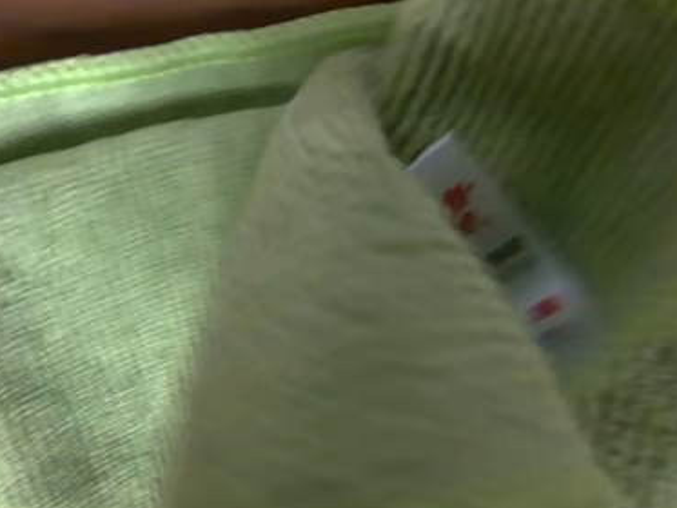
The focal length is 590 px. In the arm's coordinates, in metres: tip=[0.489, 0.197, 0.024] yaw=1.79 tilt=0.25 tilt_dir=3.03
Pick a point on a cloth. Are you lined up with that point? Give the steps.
Cloth: at (29, 358)
Where the gripper would land: (330, 480)
Error right in the picture ≈ -0.052 m
Error up in the picture ≈ 0.016 m
Picture right, in the arm's axes = (cos(yaw), sin(yaw)) = (cos(1.79), sin(1.79)) = (-0.217, 0.976)
Picture up, in the arm's axes = (-sin(yaw), cos(yaw)) = (-0.976, -0.217)
Move = error right * picture right + error up * picture up = -0.052 * (-0.217, 0.976) + 0.016 * (-0.976, -0.217) = (-0.004, -0.054) m
New position = tip + move = (0.489, 0.197) + (-0.004, -0.054) = (0.485, 0.143) m
Length of the move = sqrt((-0.004)^2 + (-0.054)^2) = 0.054 m
Lined up (within 0.02 m)? 0.054 >= 0.02, so no
